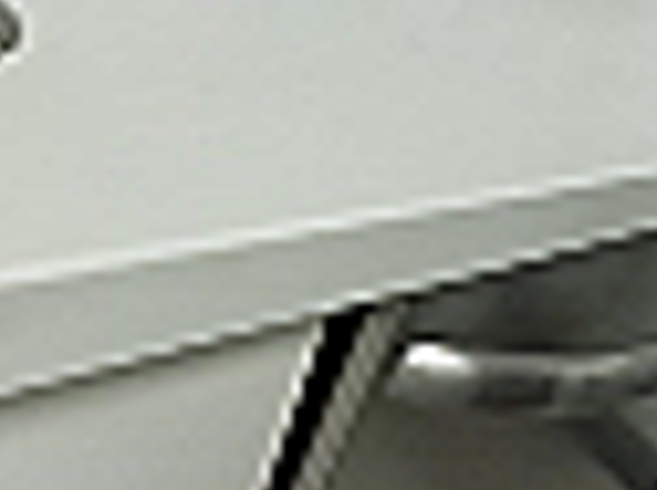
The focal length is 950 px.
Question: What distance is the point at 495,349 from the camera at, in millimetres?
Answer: about 434 mm

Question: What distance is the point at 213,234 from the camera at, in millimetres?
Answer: about 285 mm

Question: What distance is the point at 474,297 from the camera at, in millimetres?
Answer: about 415 mm

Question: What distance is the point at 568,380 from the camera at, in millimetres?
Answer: about 442 mm

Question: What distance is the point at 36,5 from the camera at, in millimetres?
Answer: about 373 mm

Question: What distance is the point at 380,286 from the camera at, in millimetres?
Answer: about 344 mm

